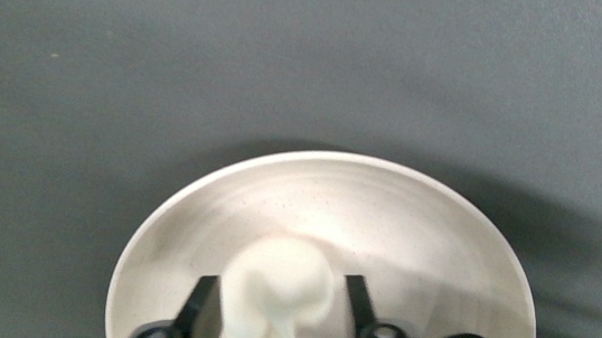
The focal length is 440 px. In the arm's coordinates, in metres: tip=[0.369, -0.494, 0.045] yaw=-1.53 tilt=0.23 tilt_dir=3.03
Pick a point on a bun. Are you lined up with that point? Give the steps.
Bun: pixel (275, 306)
Going straight down, the gripper lands at: (291, 253)
Error right in the image ≈ -0.008 m
Error up in the image ≈ -0.028 m
Image right, in the arm's axes = (cos(yaw), sin(yaw)) = (cos(-1.53), sin(-1.53)) = (0.041, -0.999)
Image up, in the arm's axes = (-sin(yaw), cos(yaw)) = (0.999, 0.041)
Move = error right * image right + error up * image up = -0.008 * (0.041, -0.999) + (-0.028) * (0.999, 0.041) = (-0.028, 0.007) m
Goal = tip + move = (0.369, -0.494) + (-0.028, 0.007) = (0.341, -0.487) m
Distance to move = sqrt((-0.028)^2 + 0.007^2) = 0.029 m
Lined up (within 0.02 m)? 0.029 >= 0.02, so no
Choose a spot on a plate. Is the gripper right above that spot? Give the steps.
Plate: pixel (396, 216)
Going straight down, the gripper lands at: (291, 253)
Error right in the image ≈ 0.050 m
Error up in the image ≈ 0.020 m
Image right, in the arm's axes = (cos(yaw), sin(yaw)) = (cos(-1.53), sin(-1.53)) = (0.041, -0.999)
Image up, in the arm's axes = (-sin(yaw), cos(yaw)) = (0.999, 0.041)
Move = error right * image right + error up * image up = 0.050 * (0.041, -0.999) + 0.020 * (0.999, 0.041) = (0.022, -0.049) m
Goal = tip + move = (0.369, -0.494) + (0.022, -0.049) = (0.391, -0.543) m
Distance to move = sqrt(0.022^2 + (-0.049)^2) = 0.054 m
Lined up (within 0.02 m)? 0.054 >= 0.02, so no
